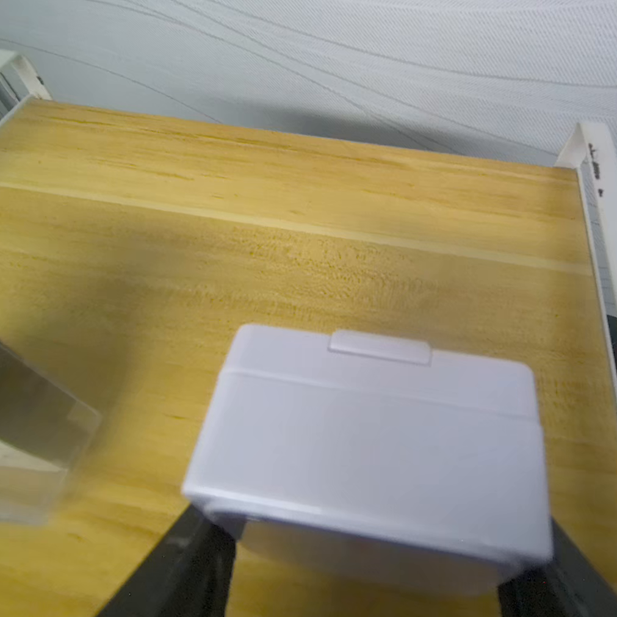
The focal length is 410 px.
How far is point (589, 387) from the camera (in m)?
0.138
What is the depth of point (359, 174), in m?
0.192
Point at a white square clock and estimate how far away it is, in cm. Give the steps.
Position in the image: (370, 444)
Opposite edges: (203, 422), (548, 492)
Span in the image = sqrt((548 - 203)^2 + (492 - 422)^2) = 352 px
True span: about 6.1 cm
Distance from the camera = focal length * true span / span in the image = 410 * 6.1 / 352 = 7.1 cm
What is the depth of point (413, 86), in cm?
39.2
